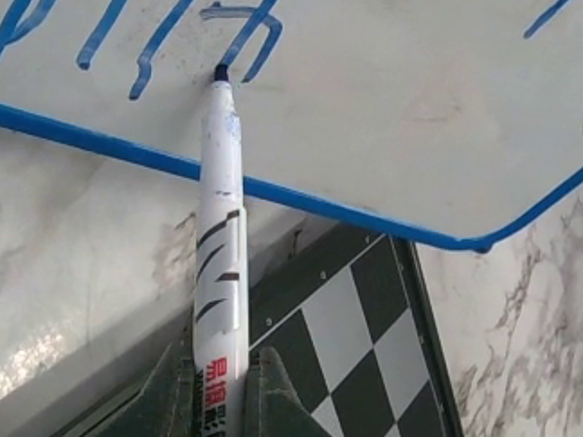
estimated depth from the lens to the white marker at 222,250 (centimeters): 13.2
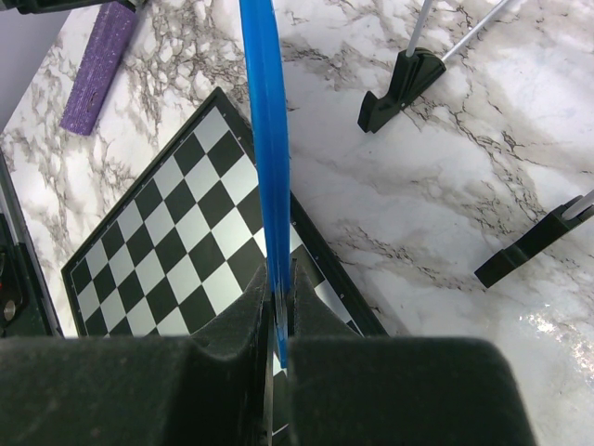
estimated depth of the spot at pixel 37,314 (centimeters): 50.6
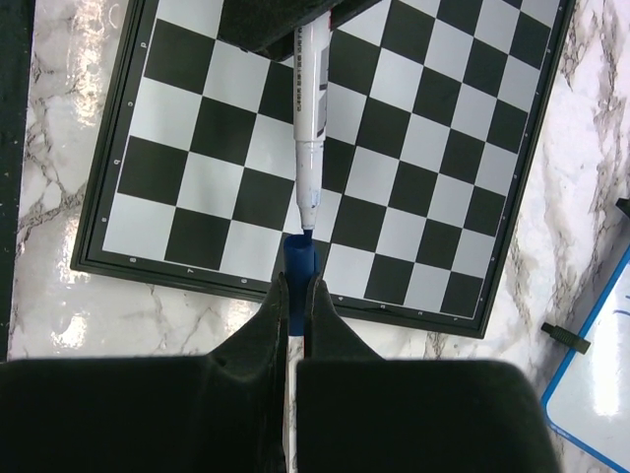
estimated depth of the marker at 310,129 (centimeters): 11.5
